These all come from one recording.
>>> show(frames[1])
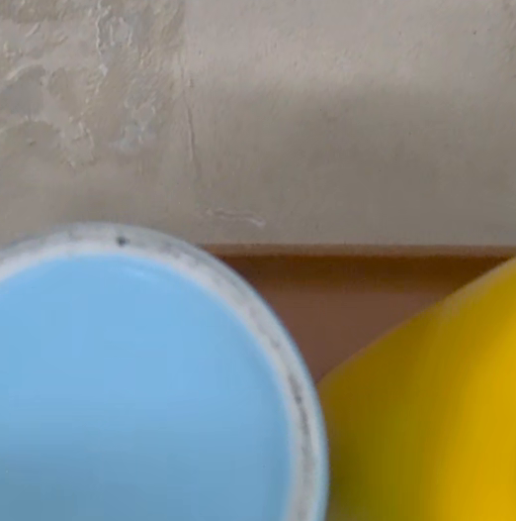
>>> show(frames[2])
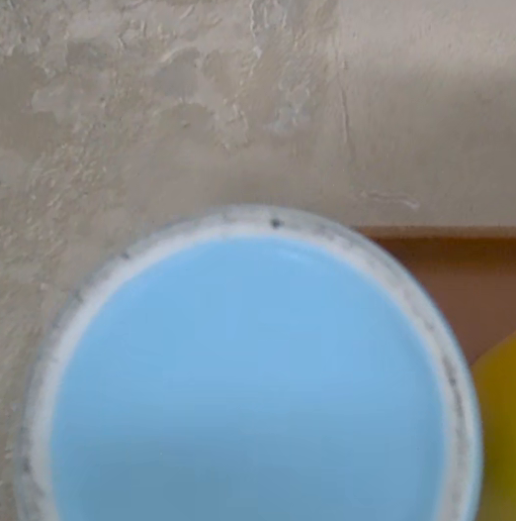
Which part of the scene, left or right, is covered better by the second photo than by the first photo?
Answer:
left
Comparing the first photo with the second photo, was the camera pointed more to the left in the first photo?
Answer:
no
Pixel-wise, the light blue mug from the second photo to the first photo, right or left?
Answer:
left
